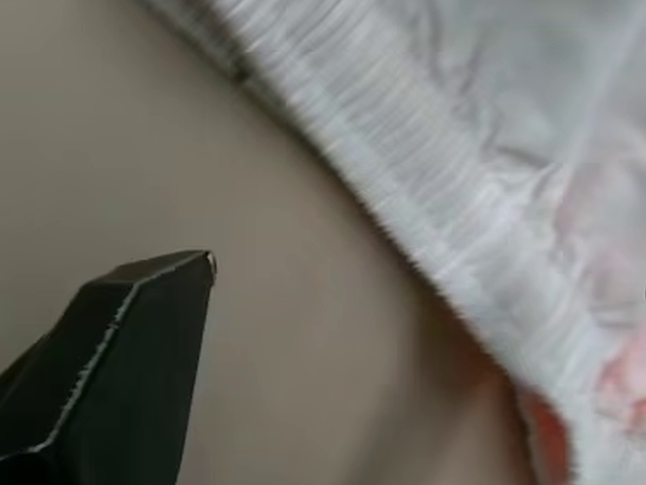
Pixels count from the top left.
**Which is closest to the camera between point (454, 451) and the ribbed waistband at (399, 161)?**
The ribbed waistband at (399, 161)

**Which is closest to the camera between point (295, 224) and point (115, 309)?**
Point (115, 309)

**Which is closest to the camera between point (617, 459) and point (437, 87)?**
Point (437, 87)

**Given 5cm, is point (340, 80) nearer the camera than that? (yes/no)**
No

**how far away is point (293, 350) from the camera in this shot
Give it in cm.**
12.5cm

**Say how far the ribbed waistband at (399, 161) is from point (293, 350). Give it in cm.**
3.9cm

